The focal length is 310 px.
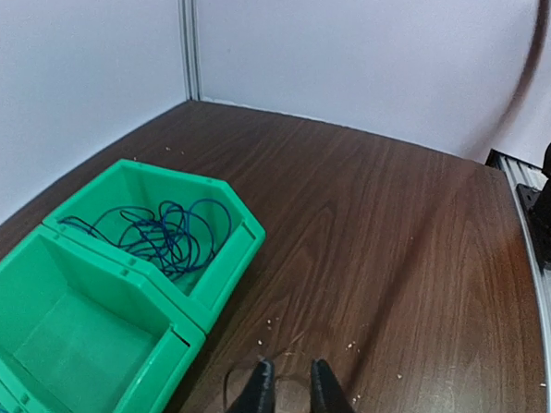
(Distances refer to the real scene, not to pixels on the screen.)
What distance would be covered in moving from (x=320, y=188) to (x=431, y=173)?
19.4cm

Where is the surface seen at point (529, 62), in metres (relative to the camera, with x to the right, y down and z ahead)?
(0.455, -0.265, 0.390)

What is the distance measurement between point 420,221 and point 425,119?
29.4 cm

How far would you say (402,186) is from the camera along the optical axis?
0.421 metres

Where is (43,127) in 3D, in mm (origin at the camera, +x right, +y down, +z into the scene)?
(-387, -131, 410)

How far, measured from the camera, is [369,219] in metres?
0.364

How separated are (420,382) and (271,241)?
0.676 ft

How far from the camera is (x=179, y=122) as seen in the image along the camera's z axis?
0.590 m

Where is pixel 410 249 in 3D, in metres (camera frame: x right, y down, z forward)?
(0.151, 0.048, 0.323)

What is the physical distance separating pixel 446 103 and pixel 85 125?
680 mm

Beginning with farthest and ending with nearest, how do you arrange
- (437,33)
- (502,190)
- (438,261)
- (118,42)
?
(118,42) > (437,33) > (502,190) > (438,261)

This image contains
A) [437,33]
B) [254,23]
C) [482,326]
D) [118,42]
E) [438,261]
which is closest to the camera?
[482,326]

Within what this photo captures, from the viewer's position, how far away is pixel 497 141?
50.4 centimetres

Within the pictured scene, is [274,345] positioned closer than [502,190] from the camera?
Yes

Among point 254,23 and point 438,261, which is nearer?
point 438,261

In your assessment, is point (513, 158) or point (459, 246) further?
point (513, 158)

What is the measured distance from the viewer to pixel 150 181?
1.020 ft

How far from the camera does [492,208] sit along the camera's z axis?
0.383 m

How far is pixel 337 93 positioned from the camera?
60.2 centimetres

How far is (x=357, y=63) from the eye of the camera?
0.549 meters

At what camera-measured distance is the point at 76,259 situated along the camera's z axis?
21.3 centimetres

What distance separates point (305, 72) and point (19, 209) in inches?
23.15

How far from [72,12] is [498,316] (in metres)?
0.732
